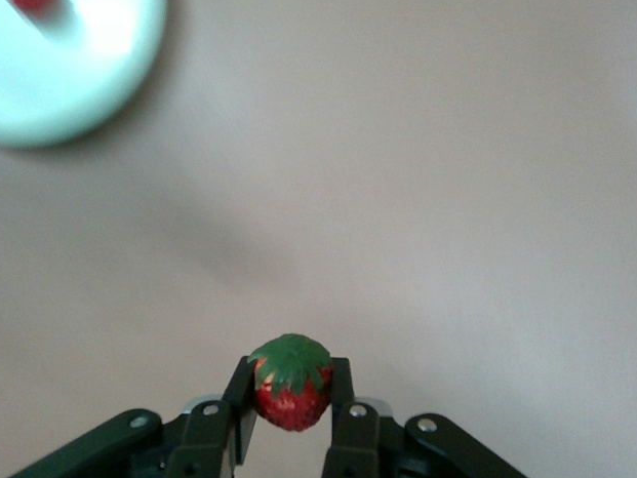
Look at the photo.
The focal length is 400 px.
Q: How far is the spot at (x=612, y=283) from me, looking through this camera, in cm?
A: 28.5 cm, roughly.
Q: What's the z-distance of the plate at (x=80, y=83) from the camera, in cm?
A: Its depth is about 27.4 cm.
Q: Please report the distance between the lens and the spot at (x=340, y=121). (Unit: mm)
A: The depth is 282 mm.
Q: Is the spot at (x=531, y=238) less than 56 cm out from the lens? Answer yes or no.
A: yes
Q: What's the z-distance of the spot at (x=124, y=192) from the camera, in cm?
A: 28.5 cm or so.
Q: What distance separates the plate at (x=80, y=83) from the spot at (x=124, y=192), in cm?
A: 7.9 cm or so.
